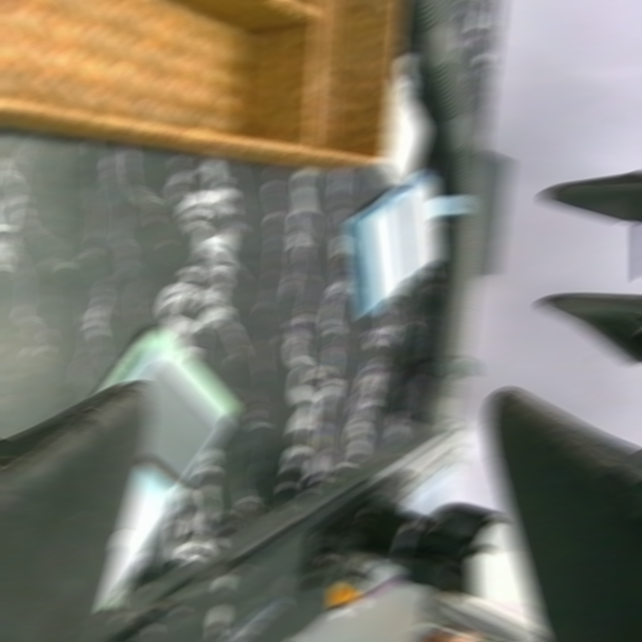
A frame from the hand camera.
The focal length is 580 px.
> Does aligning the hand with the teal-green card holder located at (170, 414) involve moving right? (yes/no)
no
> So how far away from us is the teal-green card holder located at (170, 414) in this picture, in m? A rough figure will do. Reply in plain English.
Maybe 0.38 meters.
